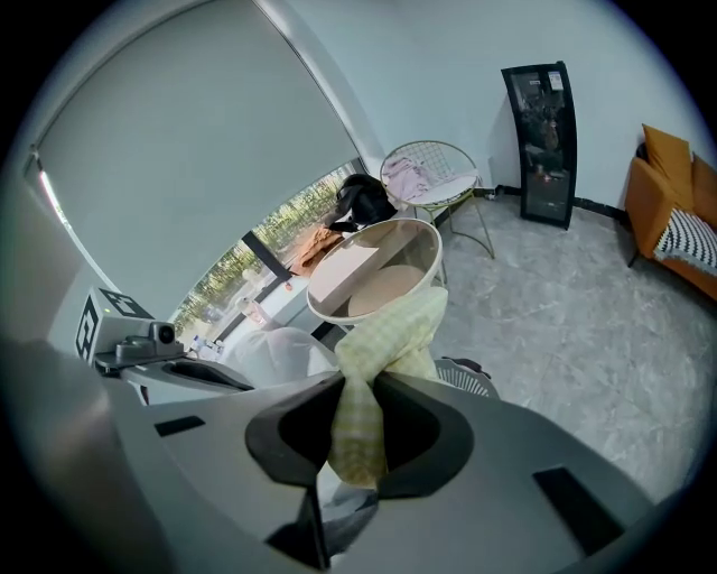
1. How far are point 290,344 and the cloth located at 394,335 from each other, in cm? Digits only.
66
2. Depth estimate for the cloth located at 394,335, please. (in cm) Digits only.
10
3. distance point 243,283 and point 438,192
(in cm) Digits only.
160
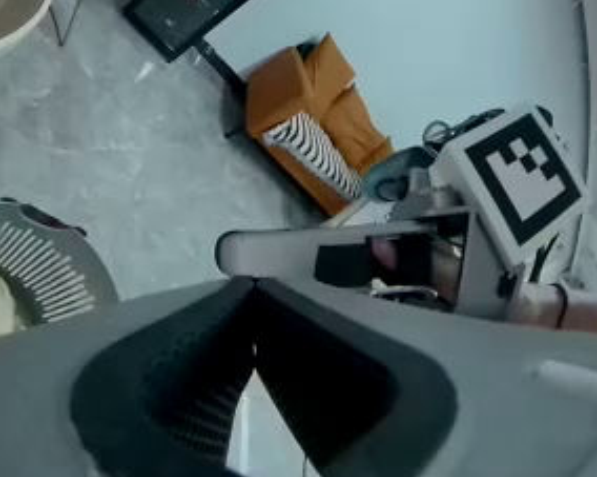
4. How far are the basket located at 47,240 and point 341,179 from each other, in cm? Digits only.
167
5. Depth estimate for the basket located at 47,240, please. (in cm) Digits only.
45
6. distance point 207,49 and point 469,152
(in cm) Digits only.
199
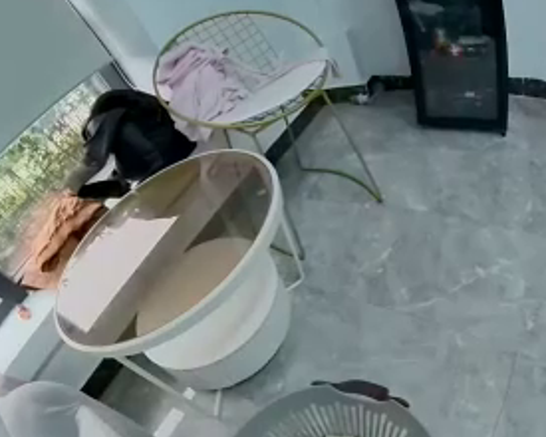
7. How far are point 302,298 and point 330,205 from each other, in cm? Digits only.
43
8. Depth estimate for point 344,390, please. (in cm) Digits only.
43
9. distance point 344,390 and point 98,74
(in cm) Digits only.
148
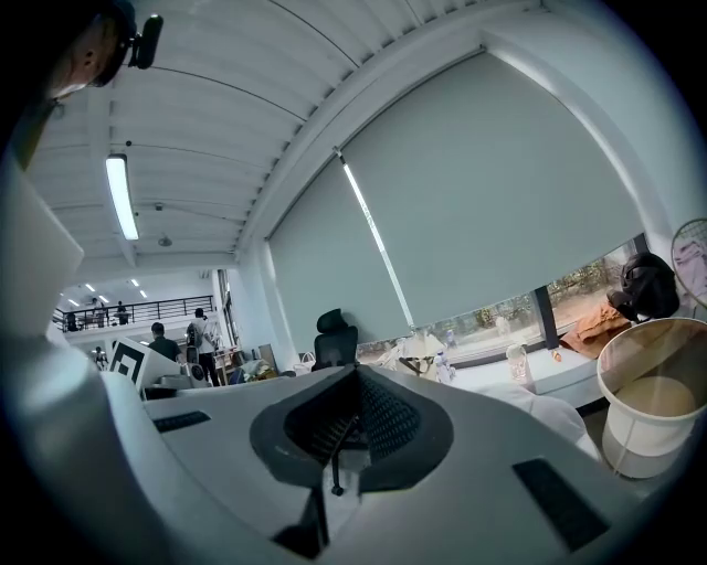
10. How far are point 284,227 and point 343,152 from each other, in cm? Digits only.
124
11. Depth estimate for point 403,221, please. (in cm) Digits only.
112
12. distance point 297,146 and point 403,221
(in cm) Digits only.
138
